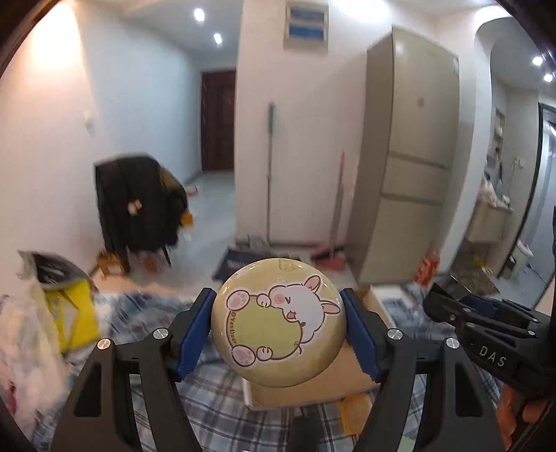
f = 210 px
> Hey, which is nearer the camera, point column 450, row 262 or point column 249, row 56?
point column 249, row 56
> Hey, which is nearer the camera, point column 155, row 264 or point column 205, row 92?
point column 155, row 264
> Hey, which is nearer the camera, point column 162, row 291 or point column 157, row 321?
point column 157, row 321
> I'd like the distance from the camera to point column 373, row 279.
1.44 m
> If I drew a straight line from point column 205, row 92 to point column 373, row 279, how long would it be?
4.19 m
